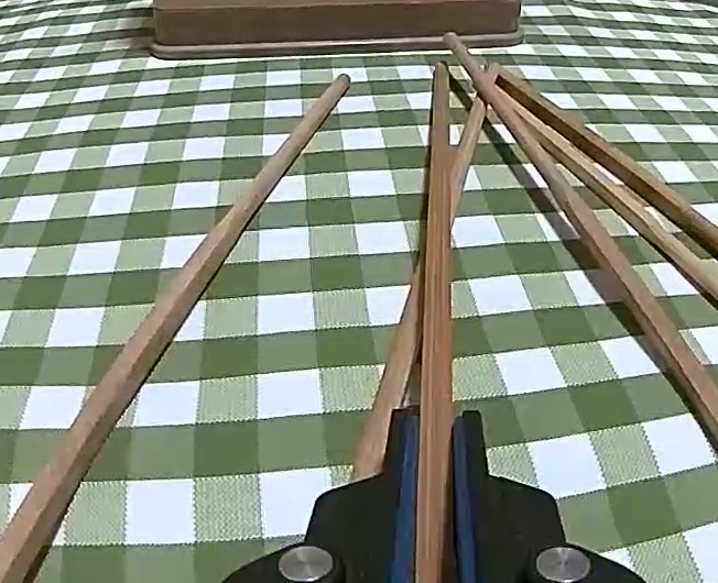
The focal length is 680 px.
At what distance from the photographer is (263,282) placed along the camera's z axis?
185 millimetres

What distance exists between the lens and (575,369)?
160 mm

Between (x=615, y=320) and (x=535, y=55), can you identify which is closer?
(x=615, y=320)

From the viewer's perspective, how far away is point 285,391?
15.5 cm

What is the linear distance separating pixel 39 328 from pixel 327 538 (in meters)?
0.117

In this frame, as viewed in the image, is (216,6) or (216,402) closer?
(216,402)

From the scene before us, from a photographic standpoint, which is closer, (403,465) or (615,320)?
(403,465)

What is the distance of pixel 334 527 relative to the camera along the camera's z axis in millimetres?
92

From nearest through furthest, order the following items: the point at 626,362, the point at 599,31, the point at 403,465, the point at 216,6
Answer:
the point at 403,465
the point at 626,362
the point at 216,6
the point at 599,31

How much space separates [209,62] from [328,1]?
0.198 feet

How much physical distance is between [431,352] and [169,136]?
0.470ft

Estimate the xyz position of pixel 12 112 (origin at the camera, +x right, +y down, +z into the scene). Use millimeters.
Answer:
(-152, -75, 261)

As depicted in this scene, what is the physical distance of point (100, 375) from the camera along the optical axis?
15.8 cm

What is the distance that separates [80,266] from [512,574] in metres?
0.155

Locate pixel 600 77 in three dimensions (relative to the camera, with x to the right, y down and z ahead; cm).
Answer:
(11.2, -10.0, 29.2)

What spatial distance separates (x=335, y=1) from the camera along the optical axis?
0.938 feet

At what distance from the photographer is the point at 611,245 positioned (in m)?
0.186

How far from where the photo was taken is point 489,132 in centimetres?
24.6

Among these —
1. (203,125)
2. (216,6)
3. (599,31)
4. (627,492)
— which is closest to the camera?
(627,492)

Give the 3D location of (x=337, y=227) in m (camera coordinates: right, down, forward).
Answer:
(-0.007, -0.019, 0.203)

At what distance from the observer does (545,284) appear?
0.184 m

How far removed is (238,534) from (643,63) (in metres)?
0.296

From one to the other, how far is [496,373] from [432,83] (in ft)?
0.524
